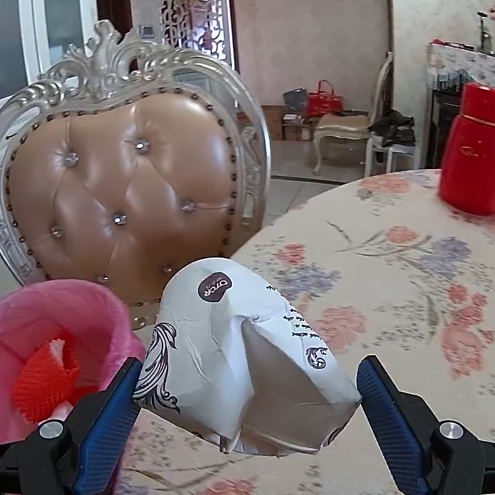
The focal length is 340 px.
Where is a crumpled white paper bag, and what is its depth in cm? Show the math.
Pixel: (245, 359)
Edge pixels: (209, 442), (288, 300)
Apparent size = sqrt((288 - 209)**2 + (442 - 300)**2) = 162 px
Real size ~ 5.0 cm
Distance = focal length * real size / apparent size = 340 * 5.0 / 162 = 10.5 cm
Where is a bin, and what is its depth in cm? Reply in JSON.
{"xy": [97, 310], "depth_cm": 35.2}
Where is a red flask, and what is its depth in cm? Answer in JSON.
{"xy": [477, 151], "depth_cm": 45.9}
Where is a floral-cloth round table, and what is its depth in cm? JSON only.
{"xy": [469, 326], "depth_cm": 31.0}
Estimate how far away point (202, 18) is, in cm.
256.1
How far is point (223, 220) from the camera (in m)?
0.59
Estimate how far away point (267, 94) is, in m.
3.68
